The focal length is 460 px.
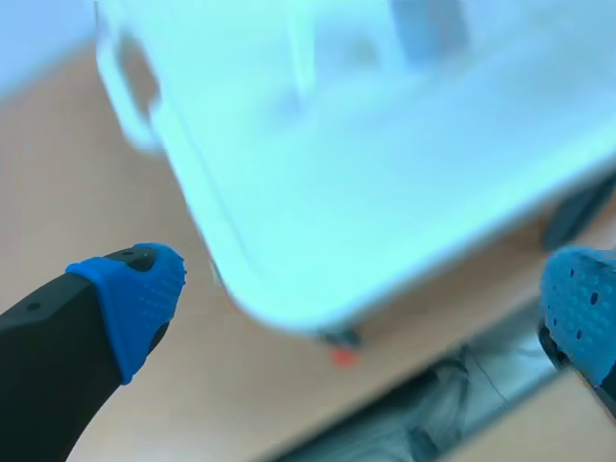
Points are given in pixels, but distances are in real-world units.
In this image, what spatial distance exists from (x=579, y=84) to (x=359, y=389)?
33.6cm

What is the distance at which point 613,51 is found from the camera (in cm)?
28.7

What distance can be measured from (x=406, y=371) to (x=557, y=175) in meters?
0.265

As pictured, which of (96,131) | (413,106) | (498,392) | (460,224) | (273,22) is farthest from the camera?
(498,392)

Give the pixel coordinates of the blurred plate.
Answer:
[422,10]

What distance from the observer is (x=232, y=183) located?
324mm

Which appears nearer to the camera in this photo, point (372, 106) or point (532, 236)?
point (372, 106)

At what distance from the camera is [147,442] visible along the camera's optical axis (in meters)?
0.499

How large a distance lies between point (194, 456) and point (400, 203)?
373 millimetres

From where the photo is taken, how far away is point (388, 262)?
0.274 meters

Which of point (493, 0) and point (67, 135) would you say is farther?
point (67, 135)

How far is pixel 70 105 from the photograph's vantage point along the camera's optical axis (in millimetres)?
727

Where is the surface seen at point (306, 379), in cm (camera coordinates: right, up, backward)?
(-0.2, -16.0, -48.1)

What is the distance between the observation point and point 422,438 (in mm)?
1026

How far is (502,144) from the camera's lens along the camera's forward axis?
0.932 feet

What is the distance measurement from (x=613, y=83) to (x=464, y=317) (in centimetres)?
26.1

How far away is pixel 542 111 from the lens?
0.935ft

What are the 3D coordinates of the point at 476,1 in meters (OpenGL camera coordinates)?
(0.123, 0.167, -0.332)
